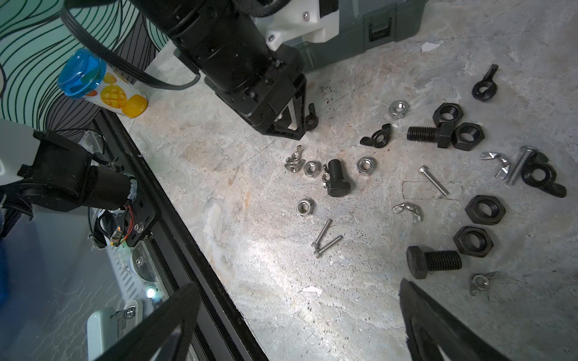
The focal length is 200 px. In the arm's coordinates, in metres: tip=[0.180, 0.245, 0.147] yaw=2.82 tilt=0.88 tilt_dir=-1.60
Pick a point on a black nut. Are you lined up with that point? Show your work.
Black nut: pixel (480, 218)
Going straight down, the gripper lands at: (338, 276)
Gap right in the picture ≈ 0.133 m
Gap up in the picture ≈ 0.049 m
Picture right, in the arm's axes = (cos(yaw), sin(yaw)) = (cos(2.82), sin(2.82)) = (-0.949, 0.316)
Picture up, in the arm's axes = (-sin(yaw), cos(yaw)) = (-0.316, -0.949)
Move = gap right · picture right + gap up · picture up = 0.133 · (-0.949, 0.316) + 0.049 · (-0.316, -0.949) = (-0.142, -0.004) m
Target = tip + move = (0.180, 0.245) + (-0.142, -0.004) = (0.038, 0.241) m
Distance to move = √((-0.142)² + (-0.004)²) = 0.142 m
Lined up (within 0.02 m)? 0.142 ≥ 0.02, so no
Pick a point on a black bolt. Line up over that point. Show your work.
Black bolt: pixel (440, 260)
Going straight down, the gripper lands at: (338, 276)
Gap right in the picture ≈ 0.095 m
Gap up in the picture ≈ 0.016 m
Picture right, in the arm's axes = (cos(yaw), sin(yaw)) = (cos(2.82), sin(2.82)) = (-0.949, 0.316)
Picture up, in the arm's axes = (-sin(yaw), cos(yaw)) = (-0.316, -0.949)
Move = gap right · picture right + gap up · picture up = 0.095 · (-0.949, 0.316) + 0.016 · (-0.316, -0.949) = (-0.095, 0.015) m
Target = tip + move = (0.180, 0.245) + (-0.095, 0.015) = (0.085, 0.260) m
Distance to move = √((-0.095)² + 0.015²) = 0.096 m
Lined up to begin with (within 0.02 m)? 0.096 ≥ 0.02, so no
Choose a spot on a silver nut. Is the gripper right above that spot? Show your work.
Silver nut: pixel (400, 107)
Going straight down, the gripper lands at: (338, 276)
Gap right in the picture ≈ 0.091 m
Gap up in the picture ≈ 0.180 m
Picture right, in the arm's axes = (cos(yaw), sin(yaw)) = (cos(2.82), sin(2.82)) = (-0.949, 0.316)
Picture up, in the arm's axes = (-sin(yaw), cos(yaw)) = (-0.316, -0.949)
Move = gap right · picture right + gap up · picture up = 0.091 · (-0.949, 0.316) + 0.180 · (-0.316, -0.949) = (-0.143, -0.142) m
Target = tip + move = (0.180, 0.245) + (-0.143, -0.142) = (0.037, 0.103) m
Distance to move = √((-0.143)² + (-0.142)²) = 0.202 m
Lined up (within 0.02 m)? 0.202 ≥ 0.02, so no
